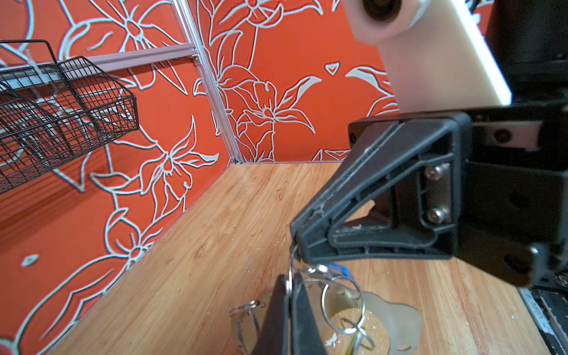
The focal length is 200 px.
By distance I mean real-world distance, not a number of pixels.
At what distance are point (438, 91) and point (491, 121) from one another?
2.6 centimetres

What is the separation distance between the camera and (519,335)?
0.239 metres

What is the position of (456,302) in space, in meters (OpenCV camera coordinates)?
(0.235, 0.173, 0.279)

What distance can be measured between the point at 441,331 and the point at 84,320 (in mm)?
611

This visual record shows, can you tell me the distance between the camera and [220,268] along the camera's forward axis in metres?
0.412

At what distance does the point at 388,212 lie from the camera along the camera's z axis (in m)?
0.111

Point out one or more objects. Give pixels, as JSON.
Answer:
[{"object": "keyring", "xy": [325, 302]}]

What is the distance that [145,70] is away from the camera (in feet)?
1.747

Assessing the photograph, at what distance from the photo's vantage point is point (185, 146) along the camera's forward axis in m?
0.648

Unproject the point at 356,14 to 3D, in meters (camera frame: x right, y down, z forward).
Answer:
(0.033, -0.071, 0.097)

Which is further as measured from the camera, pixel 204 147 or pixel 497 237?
pixel 204 147

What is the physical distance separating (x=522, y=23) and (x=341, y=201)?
0.112 metres

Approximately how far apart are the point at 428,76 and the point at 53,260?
62.5 centimetres

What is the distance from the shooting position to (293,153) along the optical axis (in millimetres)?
783

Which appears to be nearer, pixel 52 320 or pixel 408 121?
pixel 408 121

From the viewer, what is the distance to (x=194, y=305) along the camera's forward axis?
1.180 feet

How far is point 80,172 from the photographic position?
41.5 cm

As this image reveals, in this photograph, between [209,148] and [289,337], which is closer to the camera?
[289,337]
